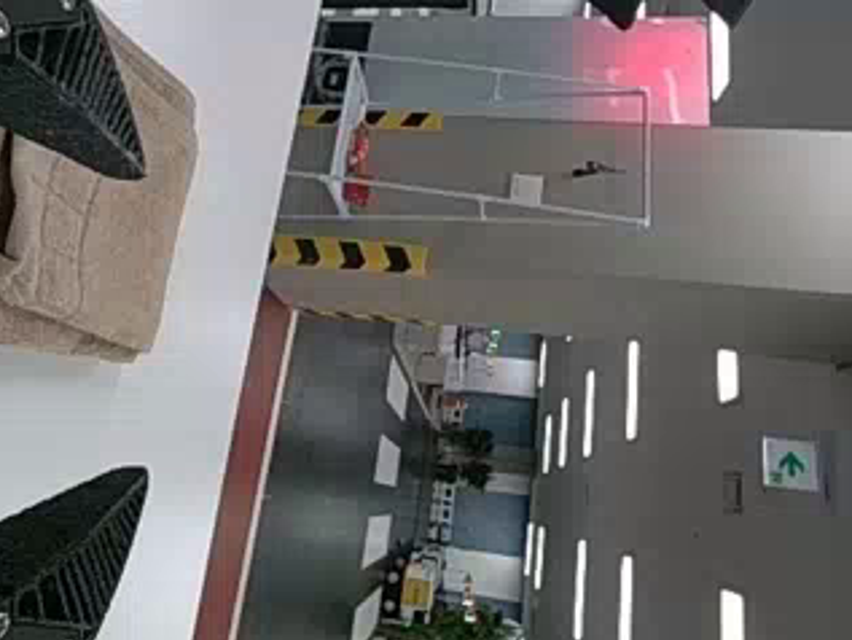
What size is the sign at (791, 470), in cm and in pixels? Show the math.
True size ≈ 22.5 cm
Opposite edges: (791, 439), (791, 488)
Apparent size = 488 − 439 = 49 px
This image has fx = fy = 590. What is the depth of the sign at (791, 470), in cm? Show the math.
Depth = focal length × true size ÷ apparent size = 590 × 22.5 ÷ 49 = 270.9 cm
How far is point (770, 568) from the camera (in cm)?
315.5
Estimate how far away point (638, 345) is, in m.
6.360
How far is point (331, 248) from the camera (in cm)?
240.0
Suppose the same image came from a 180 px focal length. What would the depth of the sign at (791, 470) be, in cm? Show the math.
Depth = focal length × true size ÷ apparent size = 180 × 22.5 ÷ 49 = 82.7 cm
